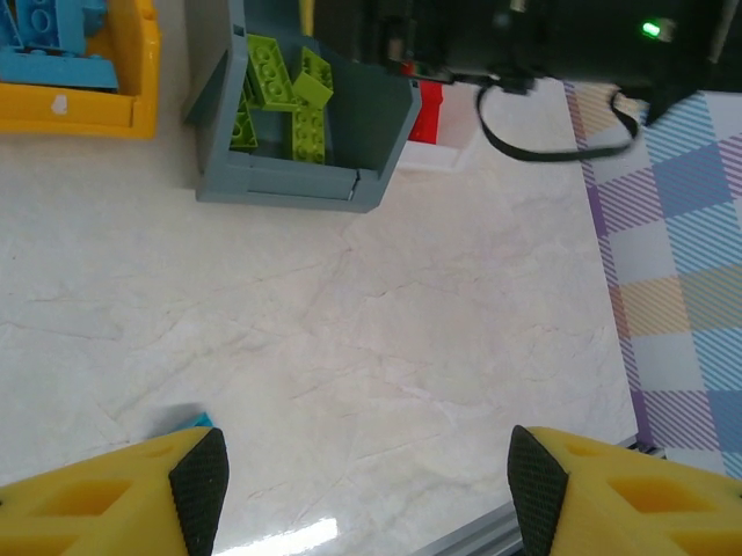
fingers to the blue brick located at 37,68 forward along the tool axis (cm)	23.6
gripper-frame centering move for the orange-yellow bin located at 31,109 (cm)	left: 19.7, then up: 4.6
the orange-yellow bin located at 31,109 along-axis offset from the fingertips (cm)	21.7
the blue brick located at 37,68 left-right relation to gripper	left
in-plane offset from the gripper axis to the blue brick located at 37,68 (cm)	left: 20.0, then up: 6.7
